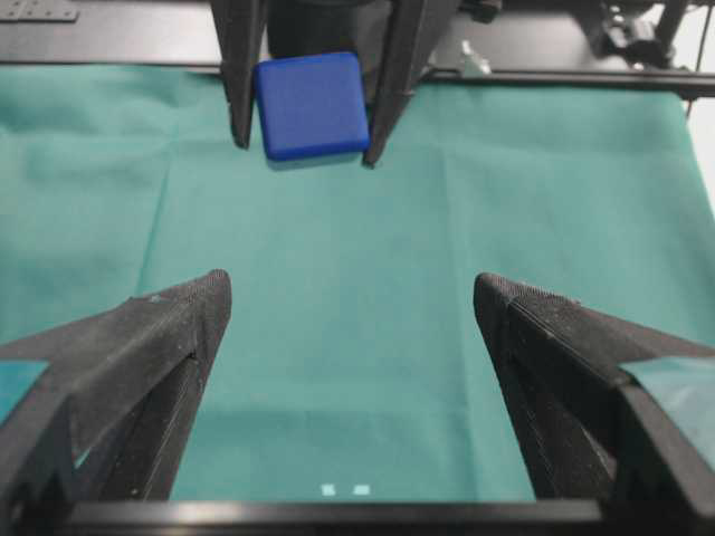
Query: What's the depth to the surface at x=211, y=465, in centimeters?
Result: 44.0 centimeters
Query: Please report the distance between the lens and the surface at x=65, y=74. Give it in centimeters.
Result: 65.5 centimeters
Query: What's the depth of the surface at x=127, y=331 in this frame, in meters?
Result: 0.115 meters
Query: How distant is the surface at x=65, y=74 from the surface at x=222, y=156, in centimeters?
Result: 18.2 centimeters
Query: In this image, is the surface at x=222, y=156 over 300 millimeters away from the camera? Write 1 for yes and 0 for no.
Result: 1
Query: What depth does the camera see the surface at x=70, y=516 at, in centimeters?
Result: 8.5 centimeters
